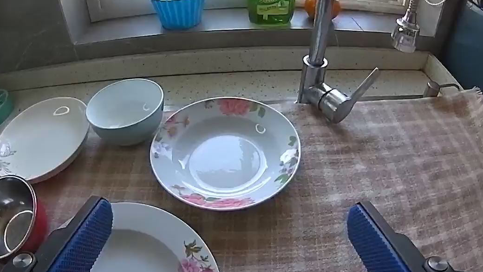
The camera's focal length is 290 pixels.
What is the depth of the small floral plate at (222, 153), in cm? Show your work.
Physical size ~ 17.7 cm
Opposite edges: (150, 154), (300, 154)
Size in the image = 300 - 150 = 150 px
Depth = focal length * physical size / size in the image = 290 * 17.7 / 150 = 34.2 cm
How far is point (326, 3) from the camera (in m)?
0.329
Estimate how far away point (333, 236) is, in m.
0.280
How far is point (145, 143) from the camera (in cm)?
38.7
